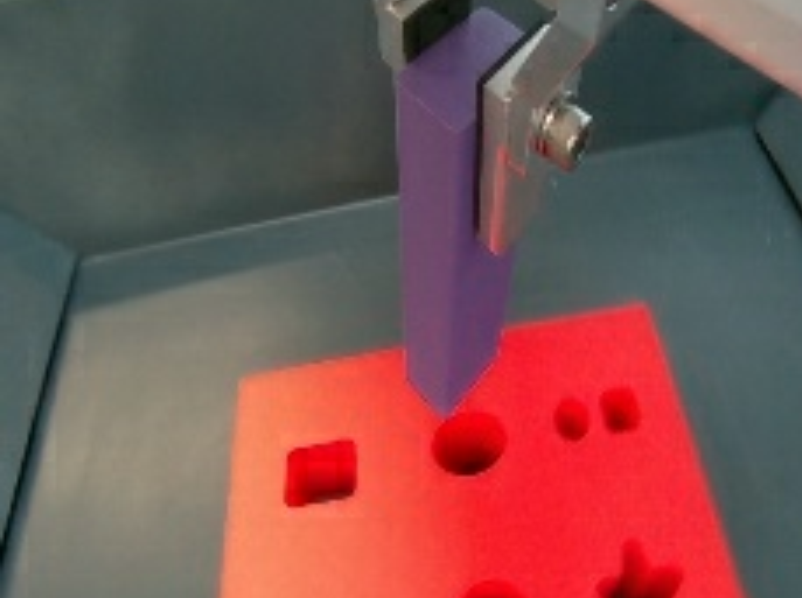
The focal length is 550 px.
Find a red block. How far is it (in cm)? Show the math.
Location: (544, 561)
Endpoints: (229, 524), (719, 524)
Apparent size = 719 - 229 = 490 px
True size ≈ 23.0 cm
Depth = focal length * true size / apparent size = 550 * 23.0 / 490 = 25.8 cm
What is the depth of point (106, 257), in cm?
41.3
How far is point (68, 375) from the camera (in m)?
0.365
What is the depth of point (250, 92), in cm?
37.3
